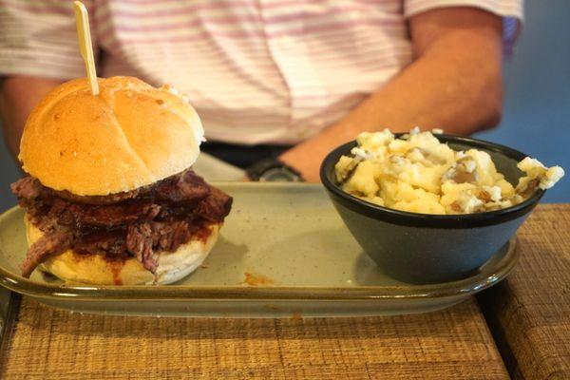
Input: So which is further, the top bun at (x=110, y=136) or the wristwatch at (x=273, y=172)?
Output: wristwatch
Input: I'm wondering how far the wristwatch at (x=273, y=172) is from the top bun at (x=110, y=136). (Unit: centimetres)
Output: 21.8
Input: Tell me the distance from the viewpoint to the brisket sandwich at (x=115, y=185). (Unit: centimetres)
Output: 49.0
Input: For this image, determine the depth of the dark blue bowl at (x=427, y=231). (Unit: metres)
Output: 0.482
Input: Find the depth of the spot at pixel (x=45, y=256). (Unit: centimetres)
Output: 49.4
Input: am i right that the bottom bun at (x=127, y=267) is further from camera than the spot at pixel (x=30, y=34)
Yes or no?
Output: No
